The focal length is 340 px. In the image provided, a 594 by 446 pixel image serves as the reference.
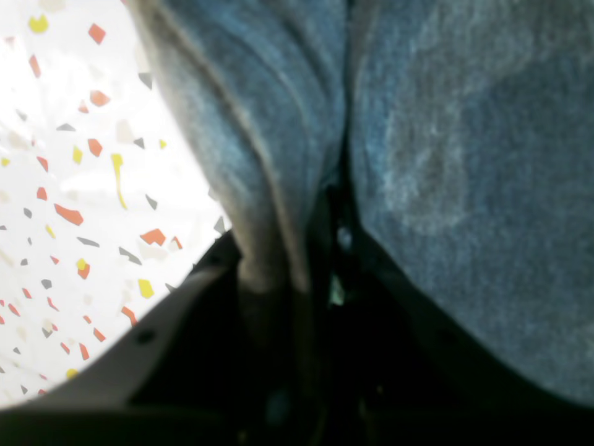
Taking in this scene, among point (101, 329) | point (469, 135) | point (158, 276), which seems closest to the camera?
point (469, 135)

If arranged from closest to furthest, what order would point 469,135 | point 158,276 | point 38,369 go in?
point 469,135 → point 158,276 → point 38,369

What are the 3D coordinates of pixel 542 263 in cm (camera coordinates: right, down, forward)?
(7.7, 1.3, 10.5)

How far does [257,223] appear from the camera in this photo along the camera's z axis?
0.317 feet

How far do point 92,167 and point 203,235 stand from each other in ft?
0.222

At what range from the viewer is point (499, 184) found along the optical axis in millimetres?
102

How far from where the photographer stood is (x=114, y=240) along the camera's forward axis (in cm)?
17.4

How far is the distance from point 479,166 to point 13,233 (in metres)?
0.253

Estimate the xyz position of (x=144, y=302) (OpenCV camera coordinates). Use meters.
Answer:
(-0.083, 0.043, 0.184)

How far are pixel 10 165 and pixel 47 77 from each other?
64 mm

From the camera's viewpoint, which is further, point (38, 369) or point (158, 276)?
point (38, 369)

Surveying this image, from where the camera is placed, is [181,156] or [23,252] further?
[23,252]

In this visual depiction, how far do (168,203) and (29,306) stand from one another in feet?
0.512

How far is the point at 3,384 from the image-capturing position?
0.286 metres

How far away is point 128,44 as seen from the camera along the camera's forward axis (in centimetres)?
13.8

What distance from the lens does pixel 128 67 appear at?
0.462 feet

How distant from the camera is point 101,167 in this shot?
164mm

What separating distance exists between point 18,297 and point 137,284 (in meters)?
0.115

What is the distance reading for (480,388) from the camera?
0.050 m

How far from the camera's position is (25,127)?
17.4 cm

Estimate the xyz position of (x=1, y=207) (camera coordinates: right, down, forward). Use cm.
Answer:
(-17.8, -0.9, 20.2)

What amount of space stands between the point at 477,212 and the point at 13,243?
256 mm

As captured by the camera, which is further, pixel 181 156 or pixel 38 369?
pixel 38 369
